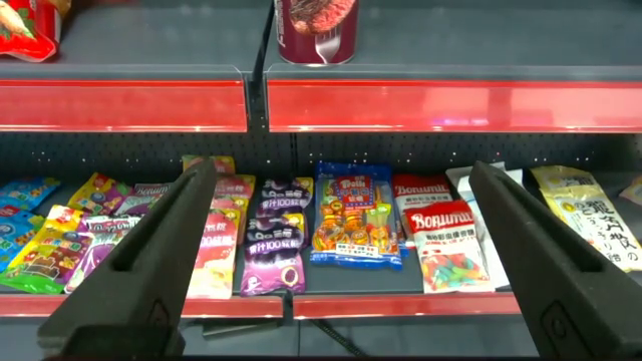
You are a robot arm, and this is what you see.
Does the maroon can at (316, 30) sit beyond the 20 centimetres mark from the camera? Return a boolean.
true
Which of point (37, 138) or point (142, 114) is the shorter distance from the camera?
Of point (37, 138) and point (142, 114), the one in front from the camera's view is point (142, 114).
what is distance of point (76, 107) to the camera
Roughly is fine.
The photo places point (76, 107) at a depth of 26 centimetres.
